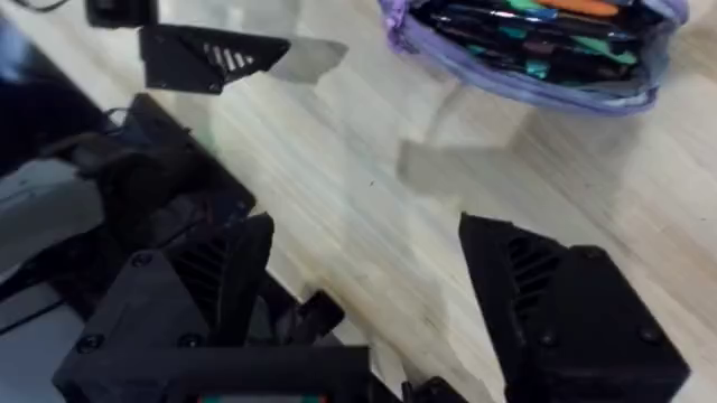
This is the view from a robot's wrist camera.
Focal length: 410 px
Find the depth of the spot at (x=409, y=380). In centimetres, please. It's roughly 50.4 cm from the lens.
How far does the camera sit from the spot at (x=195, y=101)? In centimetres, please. 48.8 cm, roughly.
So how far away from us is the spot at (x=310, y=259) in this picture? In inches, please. I'd estimate 19.6 in.
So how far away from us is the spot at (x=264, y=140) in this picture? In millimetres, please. About 471 mm from the camera.
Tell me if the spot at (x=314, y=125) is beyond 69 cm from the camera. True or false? False
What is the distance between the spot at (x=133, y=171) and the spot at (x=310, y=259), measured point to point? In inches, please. That's roughly 8.4 in.
